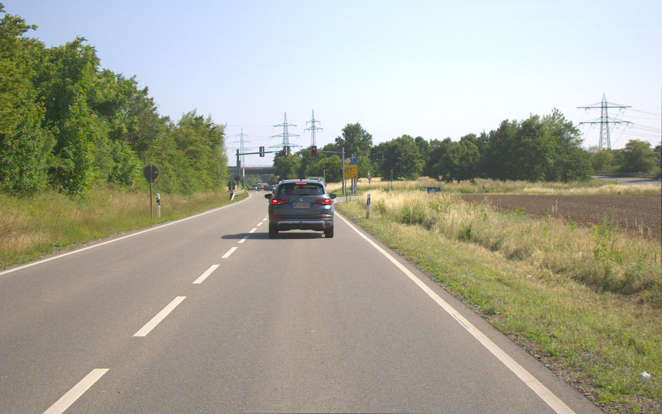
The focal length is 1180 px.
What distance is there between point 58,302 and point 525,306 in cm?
576

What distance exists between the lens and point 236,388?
8.67 m

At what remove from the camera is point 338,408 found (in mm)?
7936

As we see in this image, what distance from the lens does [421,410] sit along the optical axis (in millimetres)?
7938

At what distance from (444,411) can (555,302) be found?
7.62 m

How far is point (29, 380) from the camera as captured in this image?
29.6 ft

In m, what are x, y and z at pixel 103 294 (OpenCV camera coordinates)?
(-3.00, 1.21, 15.74)

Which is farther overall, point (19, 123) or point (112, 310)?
point (19, 123)

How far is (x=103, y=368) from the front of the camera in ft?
31.4

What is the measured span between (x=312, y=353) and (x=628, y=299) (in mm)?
6489

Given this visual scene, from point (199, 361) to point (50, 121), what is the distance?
33.7m

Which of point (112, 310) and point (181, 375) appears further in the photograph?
point (112, 310)

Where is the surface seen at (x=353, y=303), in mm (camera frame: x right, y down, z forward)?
(307, 1242, 14696)

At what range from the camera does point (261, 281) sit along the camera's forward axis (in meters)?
17.8

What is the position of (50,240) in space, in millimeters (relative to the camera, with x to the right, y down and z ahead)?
(-6398, 853, 27203)

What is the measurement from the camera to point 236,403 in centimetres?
815

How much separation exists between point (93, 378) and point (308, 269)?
11136mm

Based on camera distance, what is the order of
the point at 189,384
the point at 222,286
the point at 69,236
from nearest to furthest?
1. the point at 189,384
2. the point at 222,286
3. the point at 69,236

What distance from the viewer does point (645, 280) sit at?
52.3ft

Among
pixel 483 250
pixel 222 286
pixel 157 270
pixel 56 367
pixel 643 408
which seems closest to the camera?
pixel 643 408

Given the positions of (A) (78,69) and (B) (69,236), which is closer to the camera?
(B) (69,236)

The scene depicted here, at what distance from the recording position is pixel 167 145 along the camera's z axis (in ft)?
235

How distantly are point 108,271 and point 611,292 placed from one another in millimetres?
8117
